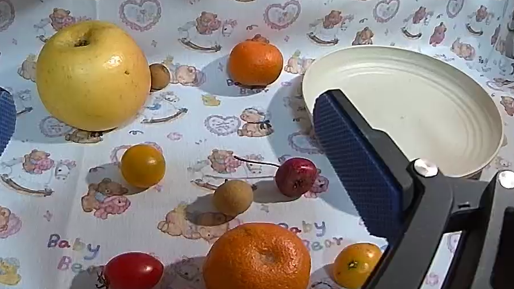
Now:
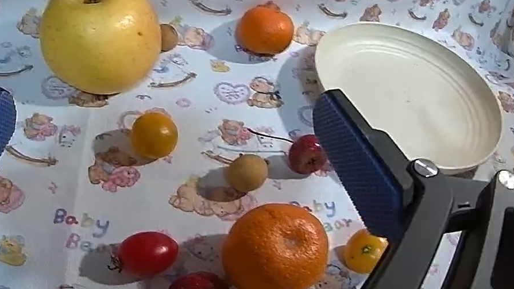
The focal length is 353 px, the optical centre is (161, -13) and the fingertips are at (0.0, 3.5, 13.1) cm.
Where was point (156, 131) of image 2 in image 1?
[143, 161]
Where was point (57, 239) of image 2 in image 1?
[50, 261]
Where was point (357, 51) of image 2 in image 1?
[350, 75]
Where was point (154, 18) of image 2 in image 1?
[142, 57]
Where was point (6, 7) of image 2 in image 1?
[6, 54]
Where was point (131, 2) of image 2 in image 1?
[117, 43]
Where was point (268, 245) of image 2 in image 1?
[242, 261]
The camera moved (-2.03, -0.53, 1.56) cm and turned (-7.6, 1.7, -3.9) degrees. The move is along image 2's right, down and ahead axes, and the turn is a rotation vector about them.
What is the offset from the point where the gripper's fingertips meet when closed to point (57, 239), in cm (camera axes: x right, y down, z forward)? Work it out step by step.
Match in image 1: (50, 261)
Lens distortion: too large to triangulate
Depth ≈ 14.1 cm
Right of the camera ≈ -5.3 cm
Down from the camera ≈ 12.9 cm
From the fingertips = (right, down, depth) - fingertips = (-5.3, 12.9, 14.1) - (0.0, 3.5, 13.1) = (-5.3, 9.4, 1.0) cm
Would closing now pinch that exact spot? no
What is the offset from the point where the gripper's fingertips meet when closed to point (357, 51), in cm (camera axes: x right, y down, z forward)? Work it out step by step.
Match in image 1: (350, 75)
Lens distortion: too large to triangulate
Depth ≈ 30.0 cm
Right of the camera ≈ 18.9 cm
Down from the camera ≈ 6.2 cm
From the fingertips = (right, down, depth) - fingertips = (18.9, 6.2, 30.0) - (0.0, 3.5, 13.1) = (18.9, 2.7, 16.9) cm
Would closing now pinch that exact spot? no
